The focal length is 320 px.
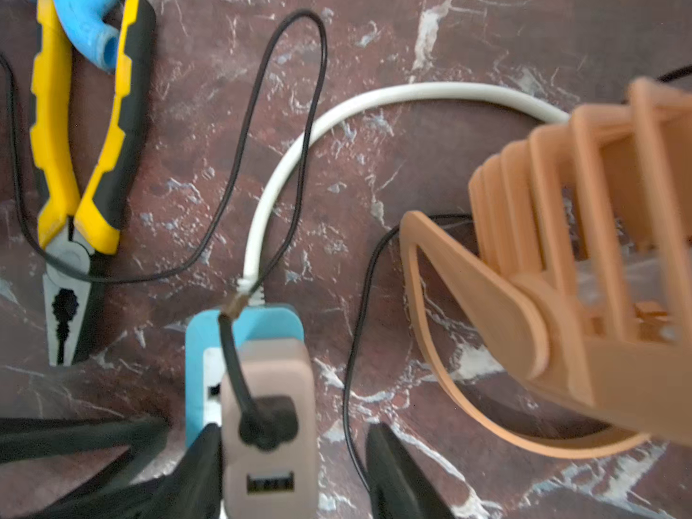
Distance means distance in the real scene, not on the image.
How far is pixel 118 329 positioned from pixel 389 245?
0.146 m

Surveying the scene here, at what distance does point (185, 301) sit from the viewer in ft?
0.504

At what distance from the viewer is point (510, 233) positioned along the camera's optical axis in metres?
0.098

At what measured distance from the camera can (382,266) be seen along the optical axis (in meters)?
0.171

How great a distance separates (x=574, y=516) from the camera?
6.83 inches

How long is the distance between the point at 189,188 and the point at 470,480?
0.197 m

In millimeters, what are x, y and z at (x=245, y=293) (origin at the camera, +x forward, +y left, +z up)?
(150, 49, -15)

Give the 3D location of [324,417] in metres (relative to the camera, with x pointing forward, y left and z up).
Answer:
(0.159, 0.012, -0.073)

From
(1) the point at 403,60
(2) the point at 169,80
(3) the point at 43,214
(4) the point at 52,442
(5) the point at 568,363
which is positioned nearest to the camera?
(5) the point at 568,363

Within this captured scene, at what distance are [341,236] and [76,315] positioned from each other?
0.133 m

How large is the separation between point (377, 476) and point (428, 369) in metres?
0.092

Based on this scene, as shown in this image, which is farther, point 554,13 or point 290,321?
point 554,13

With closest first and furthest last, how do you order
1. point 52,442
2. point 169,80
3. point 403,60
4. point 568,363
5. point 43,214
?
point 568,363, point 52,442, point 43,214, point 169,80, point 403,60

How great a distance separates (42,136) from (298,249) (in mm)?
136

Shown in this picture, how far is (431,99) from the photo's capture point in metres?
0.183

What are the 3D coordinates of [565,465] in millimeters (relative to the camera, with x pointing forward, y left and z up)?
(175, -105, -93)

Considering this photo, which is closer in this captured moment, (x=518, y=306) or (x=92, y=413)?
(x=518, y=306)

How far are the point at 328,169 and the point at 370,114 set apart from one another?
0.121ft

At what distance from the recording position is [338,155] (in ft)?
0.566

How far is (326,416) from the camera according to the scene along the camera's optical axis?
160 mm

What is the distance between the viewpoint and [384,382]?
6.52 inches

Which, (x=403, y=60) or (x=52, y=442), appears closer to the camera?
(x=52, y=442)

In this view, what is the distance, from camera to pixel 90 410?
0.142 m
